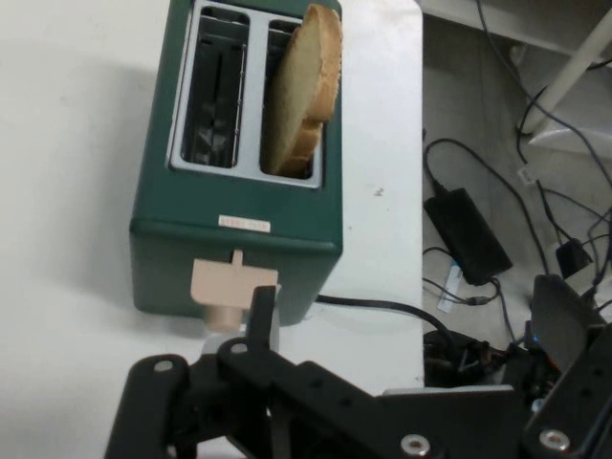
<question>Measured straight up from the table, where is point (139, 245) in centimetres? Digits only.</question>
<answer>13.8</answer>
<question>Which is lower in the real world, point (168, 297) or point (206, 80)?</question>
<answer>point (168, 297)</answer>
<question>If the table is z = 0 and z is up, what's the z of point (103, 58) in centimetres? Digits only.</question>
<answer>0.0</answer>
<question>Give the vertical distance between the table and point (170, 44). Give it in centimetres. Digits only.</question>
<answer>14.7</answer>
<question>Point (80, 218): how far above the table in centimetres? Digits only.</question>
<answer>0.0</answer>
